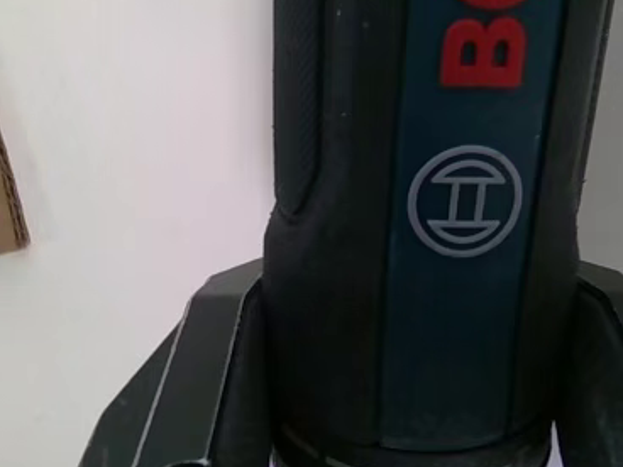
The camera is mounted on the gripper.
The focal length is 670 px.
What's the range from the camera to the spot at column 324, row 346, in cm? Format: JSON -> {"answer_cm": 7.5}
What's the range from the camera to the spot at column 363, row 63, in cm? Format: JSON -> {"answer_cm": 6.4}
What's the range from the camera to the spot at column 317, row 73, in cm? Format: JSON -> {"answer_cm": 6.7}
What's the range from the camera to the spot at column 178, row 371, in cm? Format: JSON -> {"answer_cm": 6.9}
